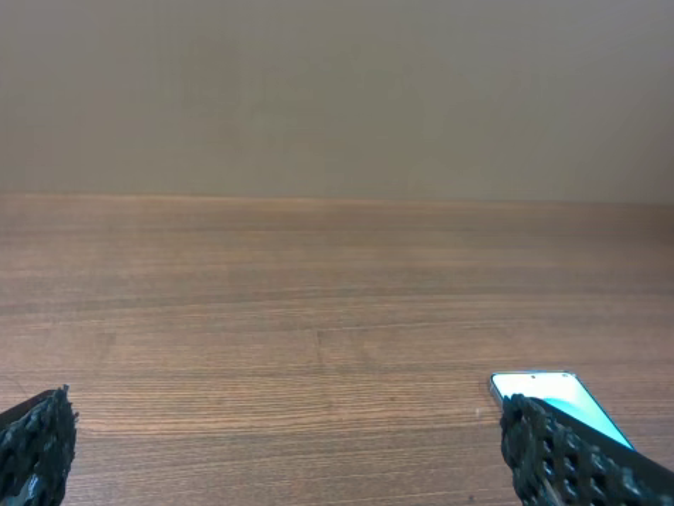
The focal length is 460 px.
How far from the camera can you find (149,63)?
1.700 feet

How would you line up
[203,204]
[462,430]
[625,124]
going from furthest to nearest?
[625,124], [203,204], [462,430]

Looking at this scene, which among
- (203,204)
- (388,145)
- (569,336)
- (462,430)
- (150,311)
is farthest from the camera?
(388,145)

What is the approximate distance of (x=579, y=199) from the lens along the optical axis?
2.382 feet

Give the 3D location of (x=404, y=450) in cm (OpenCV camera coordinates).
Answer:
(4.3, 12.6, 29.8)

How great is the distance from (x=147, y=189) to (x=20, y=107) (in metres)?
0.173

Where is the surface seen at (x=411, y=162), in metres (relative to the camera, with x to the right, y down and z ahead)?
(0.101, -0.125, 0.644)

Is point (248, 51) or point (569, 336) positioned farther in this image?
point (248, 51)

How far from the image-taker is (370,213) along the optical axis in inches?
24.18

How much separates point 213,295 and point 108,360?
0.112 m

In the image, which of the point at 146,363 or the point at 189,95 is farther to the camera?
the point at 189,95

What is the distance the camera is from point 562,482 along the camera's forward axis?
82mm

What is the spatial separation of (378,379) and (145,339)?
0.187 metres

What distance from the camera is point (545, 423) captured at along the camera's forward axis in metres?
0.087

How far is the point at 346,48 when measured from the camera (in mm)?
551

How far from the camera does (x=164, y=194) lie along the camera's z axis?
0.599 meters

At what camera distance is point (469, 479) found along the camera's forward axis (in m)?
0.285

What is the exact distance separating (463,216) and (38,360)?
517 millimetres

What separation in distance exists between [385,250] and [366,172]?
0.508ft

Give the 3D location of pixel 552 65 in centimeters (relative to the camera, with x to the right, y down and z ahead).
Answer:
(27.4, -23.9, 60.9)

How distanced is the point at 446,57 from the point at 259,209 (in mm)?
299

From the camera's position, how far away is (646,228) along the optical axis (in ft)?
2.182
